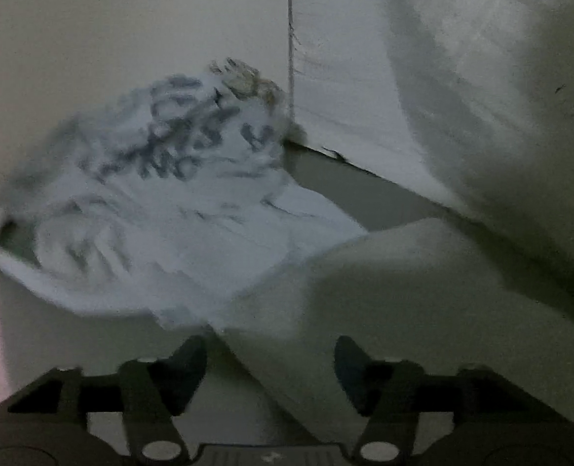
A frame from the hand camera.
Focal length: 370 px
[request] I'd like to know which is nearer the camera: the spot at pixel (221, 282) or the spot at pixel (346, 241). Use a full sentence.
[reply] Of the spot at pixel (221, 282) and the spot at pixel (346, 241), the camera is closer to the spot at pixel (221, 282).
[request] What distance separates the spot at pixel (283, 306) from the camera, in centimeters? Use a full sentence.
[reply] Measured from the camera, the spot at pixel (283, 306) is 23 cm away.
[request] Judging from the image, how far is the spot at pixel (221, 282) from the spot at pixel (283, 306), in centimeters? Use a full sentence.
[reply] Measured point to point, the spot at pixel (221, 282) and the spot at pixel (283, 306) are 4 cm apart.
[request] How much farther off is the spot at pixel (290, 120) than the spot at pixel (413, 267), in centimeters? Use a full sentence.
[reply] From the camera, the spot at pixel (290, 120) is more distant than the spot at pixel (413, 267) by 22 cm.
[request] Need depth of the spot at pixel (69, 231) from the camera. In centimeters, please. Use a full sentence.
[reply] The spot at pixel (69, 231) lies at roughly 25 cm from the camera.
